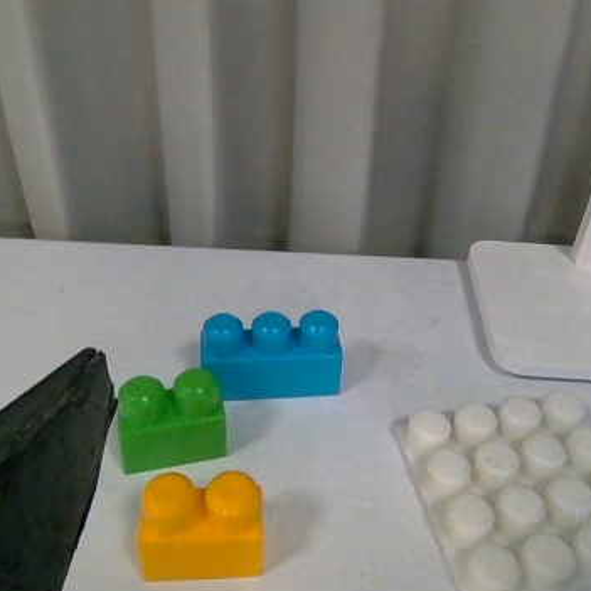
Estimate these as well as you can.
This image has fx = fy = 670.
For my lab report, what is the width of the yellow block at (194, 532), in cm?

The yellow block at (194, 532): about 6.2cm.

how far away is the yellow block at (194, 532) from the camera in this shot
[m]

About 0.339m from the camera.

